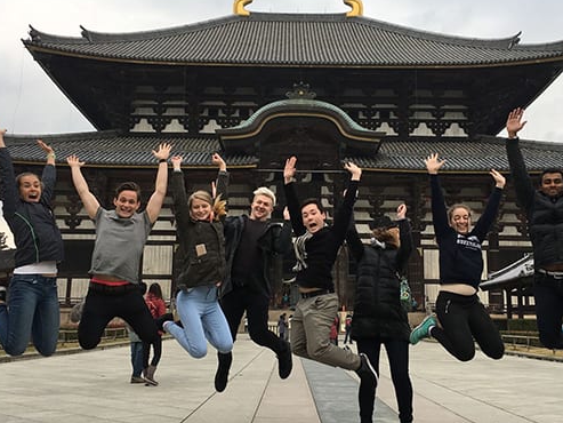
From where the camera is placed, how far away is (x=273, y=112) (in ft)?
69.7

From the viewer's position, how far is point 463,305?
191 inches

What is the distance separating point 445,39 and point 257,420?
1149 inches

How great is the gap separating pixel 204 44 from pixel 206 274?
1032 inches

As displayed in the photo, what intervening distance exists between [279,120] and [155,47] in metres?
9.84

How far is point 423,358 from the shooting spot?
14789 millimetres

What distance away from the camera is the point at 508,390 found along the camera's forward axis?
26.8 ft

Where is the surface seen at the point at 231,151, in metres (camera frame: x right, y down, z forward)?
(-2.15, -2.56, 22.70)

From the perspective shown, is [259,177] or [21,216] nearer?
[21,216]

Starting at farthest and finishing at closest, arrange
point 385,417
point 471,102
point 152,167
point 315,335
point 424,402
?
point 471,102 > point 152,167 > point 424,402 > point 385,417 > point 315,335

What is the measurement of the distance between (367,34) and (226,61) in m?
10.7

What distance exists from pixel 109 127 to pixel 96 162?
1044cm

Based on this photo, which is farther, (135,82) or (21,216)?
(135,82)

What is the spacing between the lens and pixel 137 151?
75.2ft

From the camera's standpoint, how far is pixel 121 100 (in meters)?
25.6

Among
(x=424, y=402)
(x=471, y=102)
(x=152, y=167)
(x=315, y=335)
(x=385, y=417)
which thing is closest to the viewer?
(x=315, y=335)

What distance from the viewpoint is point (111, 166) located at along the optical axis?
2082 centimetres

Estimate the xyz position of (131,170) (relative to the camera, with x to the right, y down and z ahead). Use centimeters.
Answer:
(-607, -164, 2159)

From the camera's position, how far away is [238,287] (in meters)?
4.90

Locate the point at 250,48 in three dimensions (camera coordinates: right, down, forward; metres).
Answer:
(-1.63, -8.61, 28.11)

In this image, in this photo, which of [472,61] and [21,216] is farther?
[472,61]

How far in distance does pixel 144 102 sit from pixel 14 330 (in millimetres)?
22572

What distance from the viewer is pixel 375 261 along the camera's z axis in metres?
4.93
